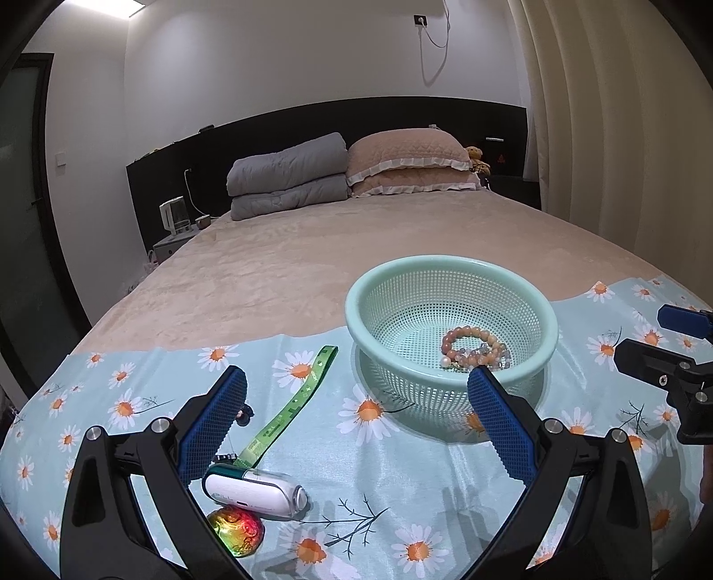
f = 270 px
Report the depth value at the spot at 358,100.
1.40 metres.

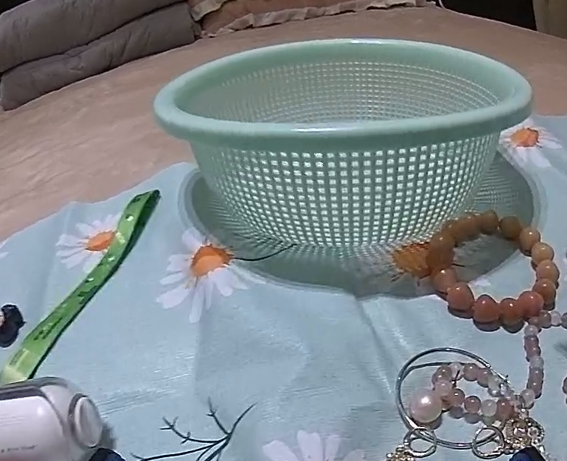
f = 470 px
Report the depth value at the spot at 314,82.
0.35 metres.

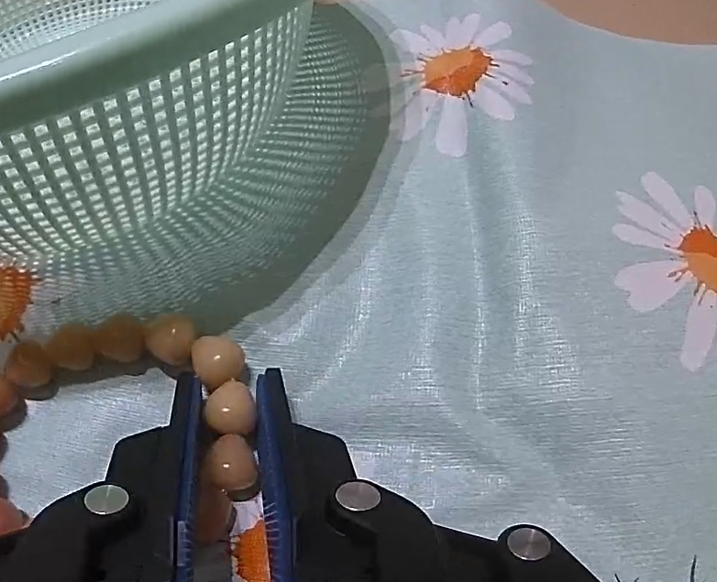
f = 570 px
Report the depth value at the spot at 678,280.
0.13 metres.

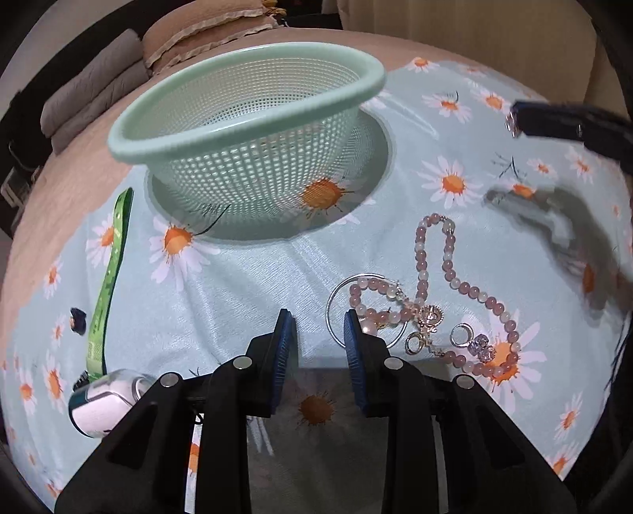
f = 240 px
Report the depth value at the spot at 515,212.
0.14 metres.

